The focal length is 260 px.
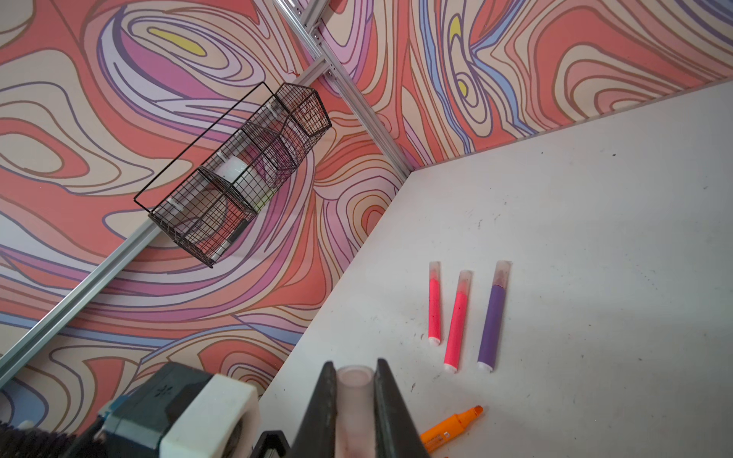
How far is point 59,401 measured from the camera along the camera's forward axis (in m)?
0.445

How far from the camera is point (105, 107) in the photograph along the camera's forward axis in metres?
0.479

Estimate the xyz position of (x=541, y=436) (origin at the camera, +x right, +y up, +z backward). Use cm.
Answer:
(16.1, -16.5, -21.7)

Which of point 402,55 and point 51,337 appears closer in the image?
point 51,337

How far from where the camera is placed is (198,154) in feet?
1.790

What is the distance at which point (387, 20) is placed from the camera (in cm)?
54.5

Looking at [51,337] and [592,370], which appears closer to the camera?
[592,370]

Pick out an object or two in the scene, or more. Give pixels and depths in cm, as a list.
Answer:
- loose orange pen (451, 430): 25.5 cm
- pink pen (434, 305): 36.9 cm
- purple pen (491, 317): 30.0 cm

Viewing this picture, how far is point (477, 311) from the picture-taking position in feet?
1.084

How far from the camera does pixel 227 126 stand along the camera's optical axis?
573mm

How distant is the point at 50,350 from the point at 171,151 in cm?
38.4

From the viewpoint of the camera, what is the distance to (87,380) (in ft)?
1.519

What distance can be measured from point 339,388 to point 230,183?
1.355 ft

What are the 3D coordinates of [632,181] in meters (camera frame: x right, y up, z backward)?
(0.332, 0.052, -0.303)

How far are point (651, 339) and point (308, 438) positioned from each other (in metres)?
0.299

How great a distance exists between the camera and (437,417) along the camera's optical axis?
28.2 centimetres

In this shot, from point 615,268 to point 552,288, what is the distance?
56 mm

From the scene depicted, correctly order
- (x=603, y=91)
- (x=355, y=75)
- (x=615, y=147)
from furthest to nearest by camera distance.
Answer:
(x=355, y=75) > (x=603, y=91) > (x=615, y=147)
